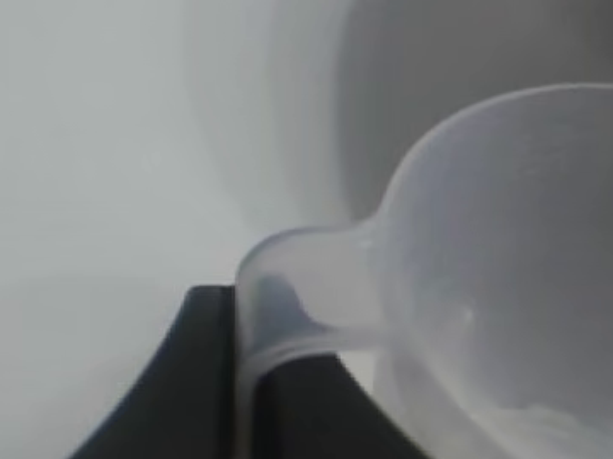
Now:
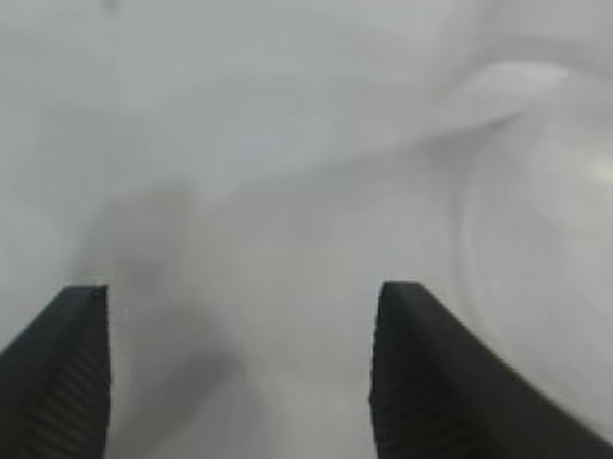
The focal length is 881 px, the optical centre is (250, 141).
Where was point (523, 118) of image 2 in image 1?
hidden
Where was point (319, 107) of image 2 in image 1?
out of view
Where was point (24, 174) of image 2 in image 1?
out of view
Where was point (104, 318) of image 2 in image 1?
on the gripper
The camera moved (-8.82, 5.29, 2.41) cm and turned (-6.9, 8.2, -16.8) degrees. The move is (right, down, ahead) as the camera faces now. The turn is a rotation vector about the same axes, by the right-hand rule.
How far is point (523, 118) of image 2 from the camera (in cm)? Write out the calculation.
Match in image 1: hidden, so can't triangulate
Estimated depth ~ 19.8 cm
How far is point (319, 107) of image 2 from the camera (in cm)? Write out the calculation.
Match in image 1: out of view, so can't triangulate
Estimated depth ~ 19.2 cm
